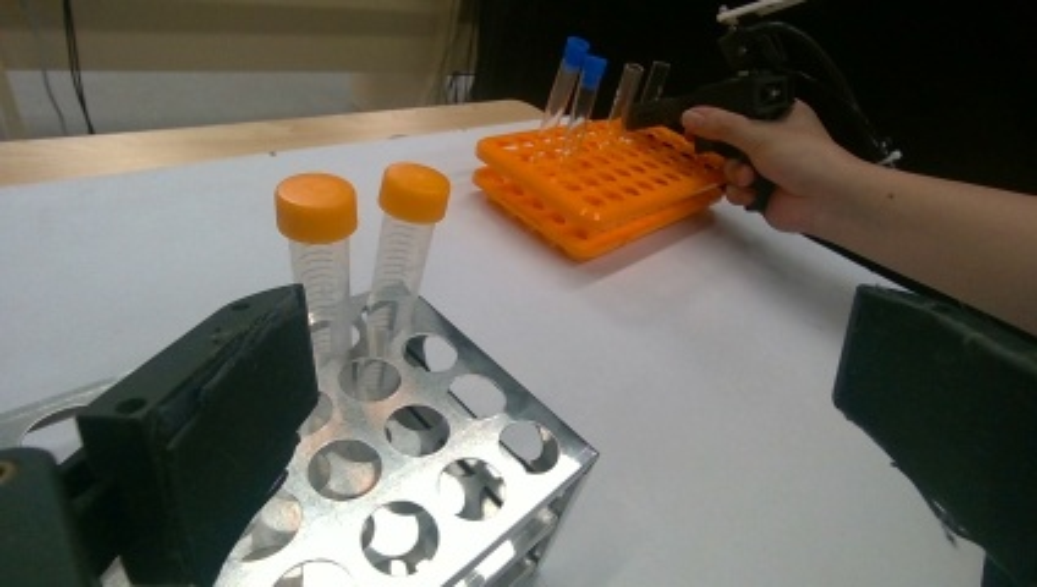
> Estimate the orange cap at (314, 196)'s real width, not how big it looks in the image.
[A] 1.9 centimetres [B] 3.5 centimetres
[A] 1.9 centimetres
> closest to cam between the orange cap at (314, 196) and the orange rack at (593, 196)?
[A] the orange cap [B] the orange rack
[A] the orange cap
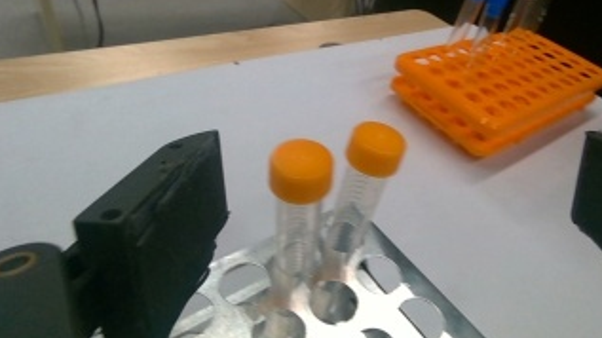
> closest to cam between the orange cap at (302, 158) and the orange rack at (489, 93)?
[A] the orange cap [B] the orange rack
[A] the orange cap
